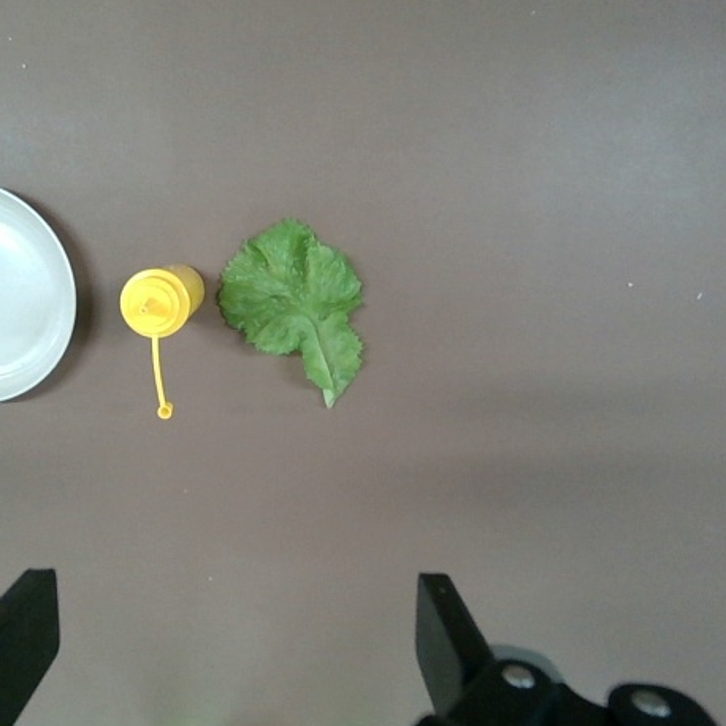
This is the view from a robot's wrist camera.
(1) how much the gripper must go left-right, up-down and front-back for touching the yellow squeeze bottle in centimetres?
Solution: 6.8 cm left, 7.4 cm up, 25.6 cm forward.
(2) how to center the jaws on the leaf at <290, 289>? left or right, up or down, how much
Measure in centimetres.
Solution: 2.2 cm right, 8.1 cm up.
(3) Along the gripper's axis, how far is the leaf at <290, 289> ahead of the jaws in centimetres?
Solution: Approximately 39.3 cm.
